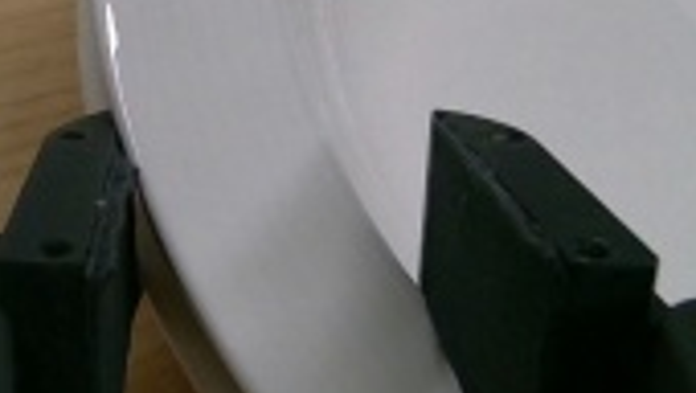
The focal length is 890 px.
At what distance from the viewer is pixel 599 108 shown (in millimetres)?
188

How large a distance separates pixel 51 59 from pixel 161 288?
0.09 metres

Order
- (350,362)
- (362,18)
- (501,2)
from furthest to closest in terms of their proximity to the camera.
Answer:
(501,2), (362,18), (350,362)

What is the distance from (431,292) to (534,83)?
92mm

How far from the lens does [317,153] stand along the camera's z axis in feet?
0.33

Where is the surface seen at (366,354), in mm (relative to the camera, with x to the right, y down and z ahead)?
(1, 16, 94)

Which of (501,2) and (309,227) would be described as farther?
(501,2)

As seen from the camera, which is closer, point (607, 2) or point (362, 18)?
point (362, 18)

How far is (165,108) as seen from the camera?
9.2 cm

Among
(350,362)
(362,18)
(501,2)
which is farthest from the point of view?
(501,2)

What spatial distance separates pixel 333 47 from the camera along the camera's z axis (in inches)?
5.81

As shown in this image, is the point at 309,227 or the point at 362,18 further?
the point at 362,18

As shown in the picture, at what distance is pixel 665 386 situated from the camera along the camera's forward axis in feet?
0.24

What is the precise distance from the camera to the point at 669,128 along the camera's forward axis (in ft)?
0.65

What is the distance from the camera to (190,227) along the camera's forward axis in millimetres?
89

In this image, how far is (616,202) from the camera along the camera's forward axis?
182 millimetres

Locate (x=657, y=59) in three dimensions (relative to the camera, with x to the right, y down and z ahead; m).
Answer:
(0.064, -0.030, 0.199)

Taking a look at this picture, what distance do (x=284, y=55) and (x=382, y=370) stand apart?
0.04 metres

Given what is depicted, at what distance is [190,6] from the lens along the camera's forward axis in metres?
0.10

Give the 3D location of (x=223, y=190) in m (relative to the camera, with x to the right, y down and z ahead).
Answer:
(-0.013, -0.001, 0.092)

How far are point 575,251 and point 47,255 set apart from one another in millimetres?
42
